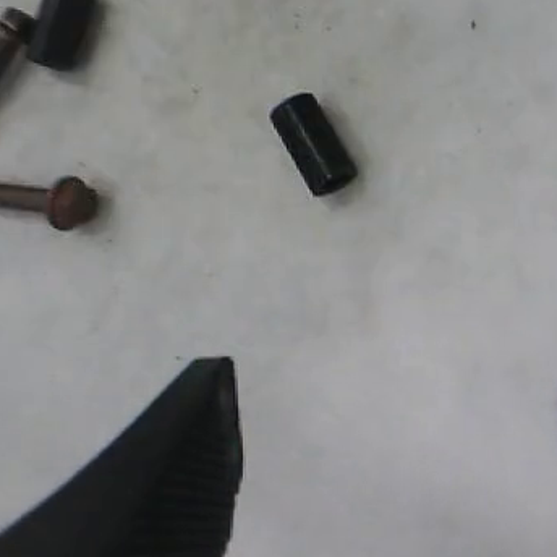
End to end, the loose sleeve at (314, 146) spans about 1.4 inches.
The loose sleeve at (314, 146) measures 0.6 inches across.
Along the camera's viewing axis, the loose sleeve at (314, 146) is 9.9 inches out.
